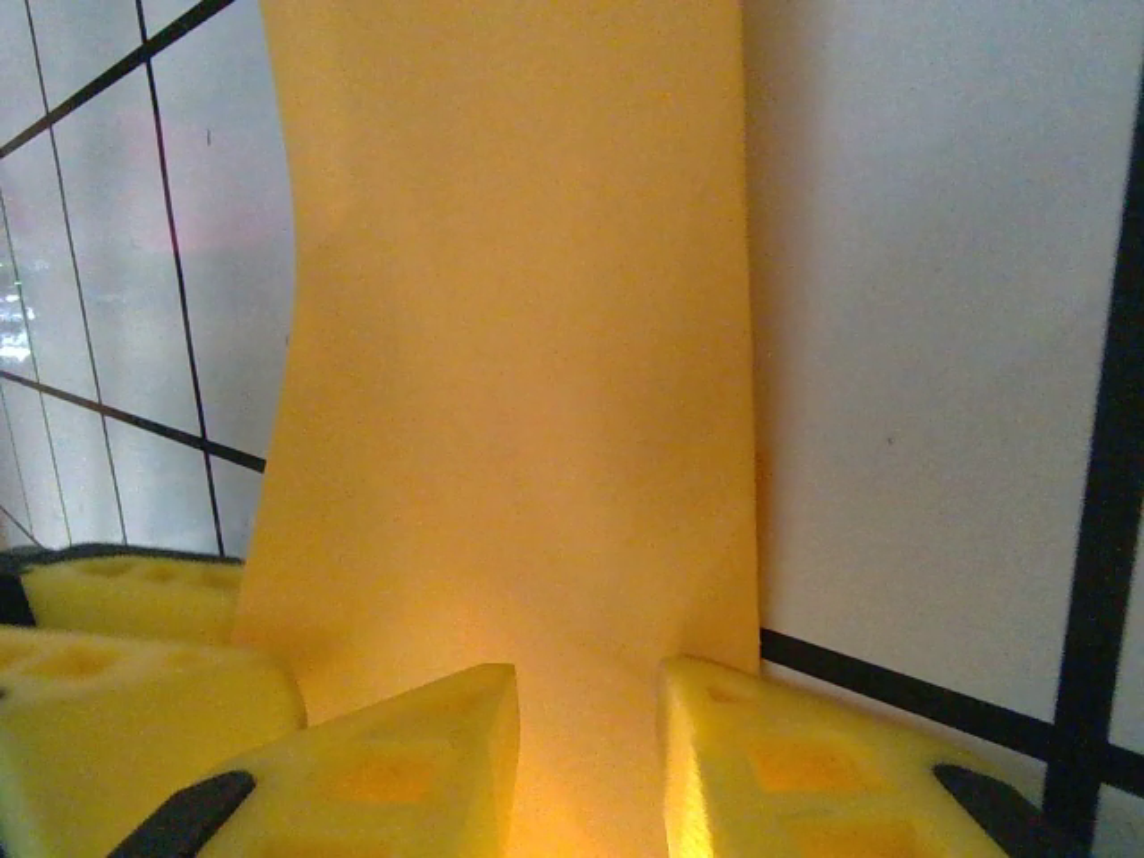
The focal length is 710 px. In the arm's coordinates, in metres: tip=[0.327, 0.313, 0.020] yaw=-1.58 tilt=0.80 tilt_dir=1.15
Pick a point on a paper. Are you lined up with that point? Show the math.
Paper: pixel (519, 360)
Going straight down, the gripper lands at: (622, 676)
Gap right in the picture ≈ -0.016 m
Gap up in the picture ≈ 0.044 m
Picture right, in the arm's axes = (cos(yaw), sin(yaw)) = (cos(-1.58), sin(-1.58)) = (-0.009, -1.000)
Picture up, in the arm's axes = (-sin(yaw), cos(yaw)) = (1.000, -0.009)
Move = gap right × picture right + gap up × picture up = -0.016 × (-0.009, -1.000) + 0.044 × (1.000, -0.009) = (0.044, 0.016) m
New position = tip + move = (0.327, 0.313) + (0.044, 0.016) = (0.371, 0.329) m
Distance to move = √(0.044² + 0.016²) = 0.047 m
Lined up (within 0.02 m)? 0.047 ≥ 0.02, so no
